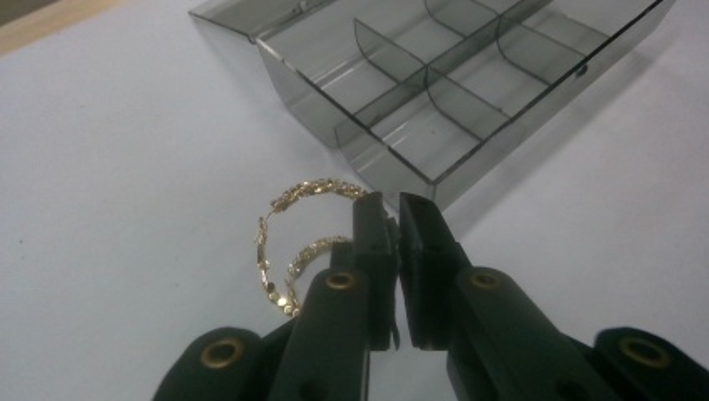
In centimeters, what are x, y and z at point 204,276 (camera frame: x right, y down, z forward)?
(-6.7, 3.5, 16.4)

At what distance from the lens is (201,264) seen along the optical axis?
0.547ft

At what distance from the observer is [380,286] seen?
0.253ft

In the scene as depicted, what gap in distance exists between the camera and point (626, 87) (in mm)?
198

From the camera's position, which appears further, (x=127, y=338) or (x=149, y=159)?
(x=149, y=159)

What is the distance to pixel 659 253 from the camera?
15.1 cm

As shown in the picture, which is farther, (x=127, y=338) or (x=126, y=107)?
(x=126, y=107)

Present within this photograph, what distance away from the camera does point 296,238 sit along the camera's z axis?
0.556 feet

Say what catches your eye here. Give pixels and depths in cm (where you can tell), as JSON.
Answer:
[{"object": "white counter", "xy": [126, 167], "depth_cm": 20.1}, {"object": "gold hoop earring", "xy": [288, 243]}]

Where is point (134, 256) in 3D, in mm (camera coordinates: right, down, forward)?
(-104, 27, 172)

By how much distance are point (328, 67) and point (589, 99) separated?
15.0 cm

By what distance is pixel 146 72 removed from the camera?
24.1 cm

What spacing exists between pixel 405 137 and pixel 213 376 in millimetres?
159

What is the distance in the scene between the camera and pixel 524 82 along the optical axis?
20.5 centimetres

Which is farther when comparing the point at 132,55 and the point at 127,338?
the point at 132,55

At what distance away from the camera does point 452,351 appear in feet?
0.25

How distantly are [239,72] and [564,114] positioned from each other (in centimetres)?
19.4

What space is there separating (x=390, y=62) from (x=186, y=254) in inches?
5.90
